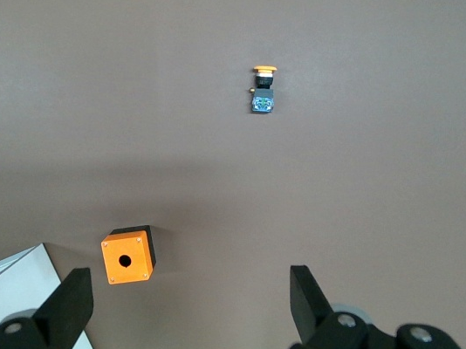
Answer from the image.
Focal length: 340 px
(1) Estimate the camera's range to the metal bolt located at [417, 331]. (in m)
Solution: 0.097 meters.
(2) From the jaws, how far left or right is the metal bolt located at [417, 331], in m?
Solution: 0.069 meters right.
